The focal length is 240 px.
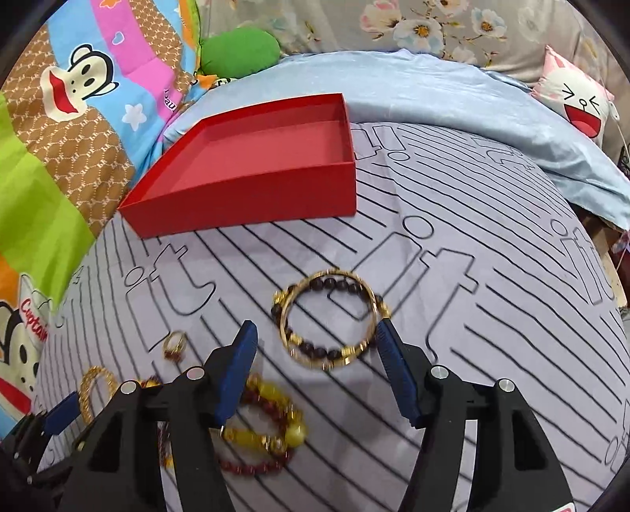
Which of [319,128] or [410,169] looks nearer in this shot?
[410,169]

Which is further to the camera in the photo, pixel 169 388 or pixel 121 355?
pixel 121 355

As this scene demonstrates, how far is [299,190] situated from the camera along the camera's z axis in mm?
178

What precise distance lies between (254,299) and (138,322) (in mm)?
110

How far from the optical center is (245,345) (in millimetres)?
102

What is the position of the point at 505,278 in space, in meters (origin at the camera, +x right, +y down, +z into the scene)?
(0.139, 0.010, 0.140)

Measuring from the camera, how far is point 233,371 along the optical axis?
0.083m

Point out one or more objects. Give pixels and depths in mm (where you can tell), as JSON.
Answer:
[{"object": "bed", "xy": [472, 315], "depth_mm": 131}, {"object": "red box", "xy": [252, 196], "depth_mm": 182}, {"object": "dark-bead-and-gold bracelet", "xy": [328, 317]}]

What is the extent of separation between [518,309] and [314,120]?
1.193ft

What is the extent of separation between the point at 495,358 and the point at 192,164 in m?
0.415

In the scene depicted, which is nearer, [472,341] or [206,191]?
[472,341]

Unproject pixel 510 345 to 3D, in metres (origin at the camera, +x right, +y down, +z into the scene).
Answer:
(0.123, 0.051, 0.112)

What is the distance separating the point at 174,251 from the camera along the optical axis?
20.4 cm

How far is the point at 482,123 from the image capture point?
273 mm

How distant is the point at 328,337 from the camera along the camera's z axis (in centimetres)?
13.9

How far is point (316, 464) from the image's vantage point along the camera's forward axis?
0.096 meters

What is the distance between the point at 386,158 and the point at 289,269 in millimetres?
174

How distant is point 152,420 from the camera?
0.192 ft
